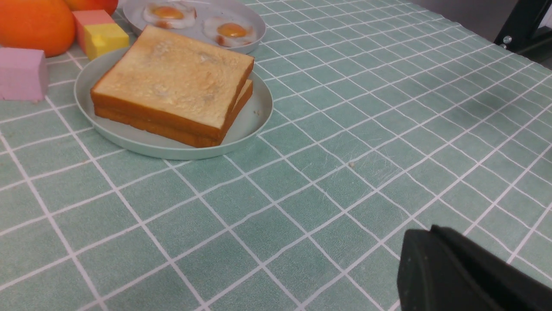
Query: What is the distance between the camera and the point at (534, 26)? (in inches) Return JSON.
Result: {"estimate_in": 33}
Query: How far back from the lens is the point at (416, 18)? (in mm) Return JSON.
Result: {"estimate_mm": 832}
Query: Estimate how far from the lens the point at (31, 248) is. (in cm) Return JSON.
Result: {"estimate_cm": 25}
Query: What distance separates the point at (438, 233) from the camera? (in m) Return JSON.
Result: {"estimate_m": 0.11}
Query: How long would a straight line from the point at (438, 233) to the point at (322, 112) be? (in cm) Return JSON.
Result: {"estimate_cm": 36}
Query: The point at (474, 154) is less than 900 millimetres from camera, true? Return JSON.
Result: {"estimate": true}
